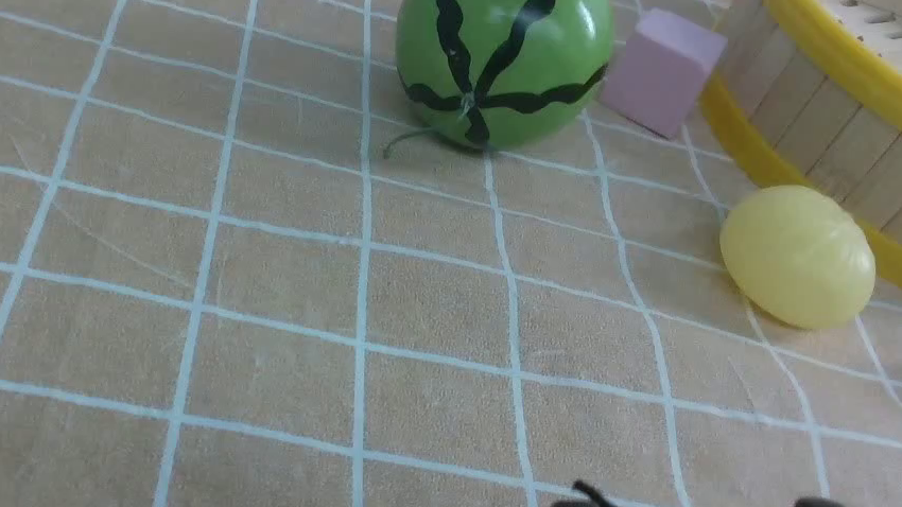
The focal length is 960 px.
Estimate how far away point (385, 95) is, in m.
0.369
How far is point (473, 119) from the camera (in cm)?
32.8
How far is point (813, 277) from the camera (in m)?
0.325
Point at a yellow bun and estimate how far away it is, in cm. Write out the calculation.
Position in the image: (798, 258)
Endpoints: (738, 203), (859, 312)
Apparent size = sqrt((859 - 738)^2 + (312 - 203)^2) = 163 px
True size: about 5.5 cm
Depth = focal length * true size / apparent size = 960 * 5.5 / 163 = 32.4 cm
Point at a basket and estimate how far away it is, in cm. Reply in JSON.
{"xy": [862, 77], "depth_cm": 36.0}
